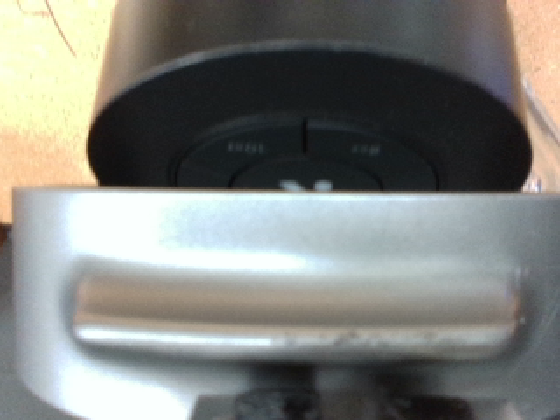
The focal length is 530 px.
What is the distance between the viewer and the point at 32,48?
47.3cm

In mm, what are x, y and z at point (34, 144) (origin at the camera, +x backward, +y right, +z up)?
(-538, -254, 65)

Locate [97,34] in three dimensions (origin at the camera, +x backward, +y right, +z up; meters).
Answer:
(-0.463, -0.165, 0.150)

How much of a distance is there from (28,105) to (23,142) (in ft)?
0.148

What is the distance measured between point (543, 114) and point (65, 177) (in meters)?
0.468

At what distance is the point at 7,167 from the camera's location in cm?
55.7

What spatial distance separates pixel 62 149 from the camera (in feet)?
1.773

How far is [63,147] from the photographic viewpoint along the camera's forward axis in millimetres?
539

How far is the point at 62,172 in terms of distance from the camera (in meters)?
0.558

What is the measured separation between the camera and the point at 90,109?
51.0cm

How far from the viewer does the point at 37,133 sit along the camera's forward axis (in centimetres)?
52.9

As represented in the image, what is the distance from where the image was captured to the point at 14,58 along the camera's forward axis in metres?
0.480

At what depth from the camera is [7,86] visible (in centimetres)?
49.8

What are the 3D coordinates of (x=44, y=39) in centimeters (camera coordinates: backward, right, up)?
(-46.8, -21.2, 14.7)

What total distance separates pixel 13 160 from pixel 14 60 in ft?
0.375
